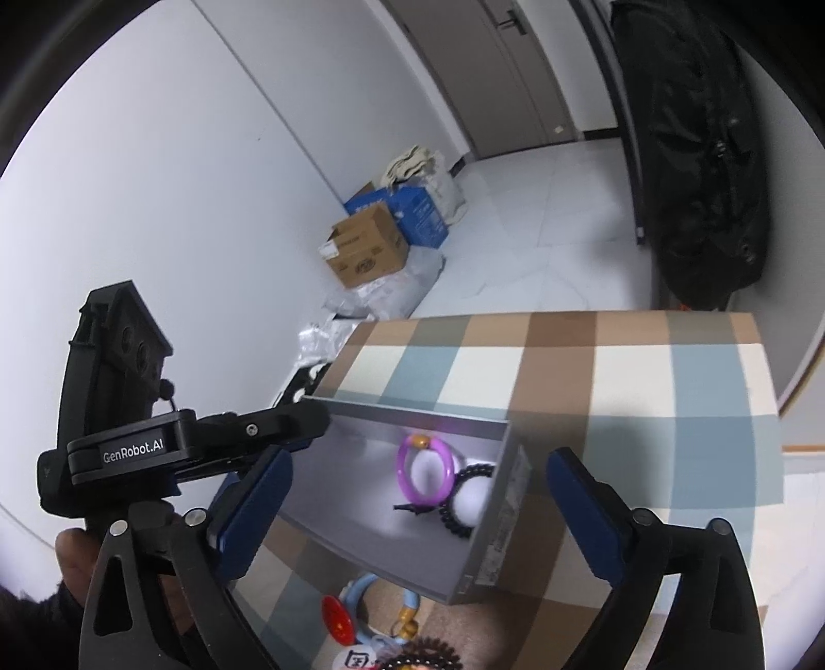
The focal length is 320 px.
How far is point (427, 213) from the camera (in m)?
1.273
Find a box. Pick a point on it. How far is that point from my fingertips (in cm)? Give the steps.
Where the fingertips would meet: pixel (423, 445), depth ≈ 12.9 cm
Box: pixel (365, 247), depth ≈ 106.3 cm
Forward = object depth - fingertip depth = 106.3 - 12.9 = 93.4 cm
Right of the fingertips ≈ -19.8 cm
Down from the fingertips ≈ -42.6 cm
Straight-line distance = √(forward² + right² + down²) = √(93.4² + (-19.8)² + (-42.6)²) = 104.5 cm
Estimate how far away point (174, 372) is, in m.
0.745
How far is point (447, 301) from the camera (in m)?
1.089
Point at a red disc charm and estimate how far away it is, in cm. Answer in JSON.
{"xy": [333, 613], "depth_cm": 15.8}
